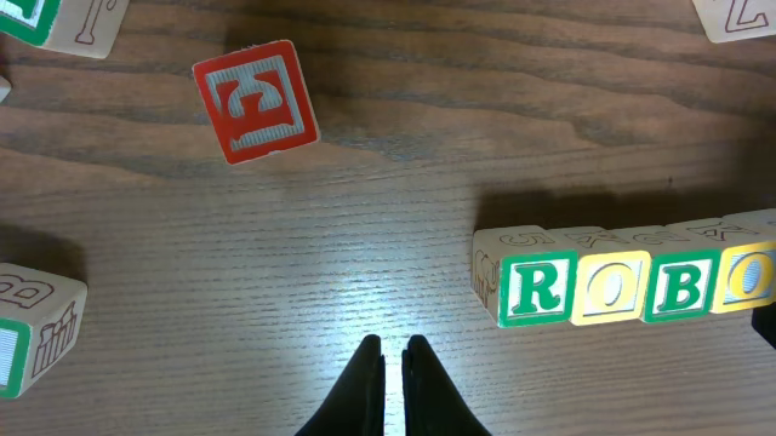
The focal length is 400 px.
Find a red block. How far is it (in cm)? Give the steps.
Location: (251, 86)
Endpoints: (241, 51), (271, 151)
Size in pixels = √((271 - 241)² + (151 - 51)²) = 104 px
Actual size ≈ 2.9 cm
Depth = focal length · actual size / size in pixels = 400 · 2.9 / 104 = 11.2 cm
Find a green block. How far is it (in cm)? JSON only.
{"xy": [683, 276], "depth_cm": 15.3}
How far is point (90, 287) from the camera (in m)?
0.152
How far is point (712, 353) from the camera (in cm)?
20.6
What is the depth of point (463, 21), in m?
0.143
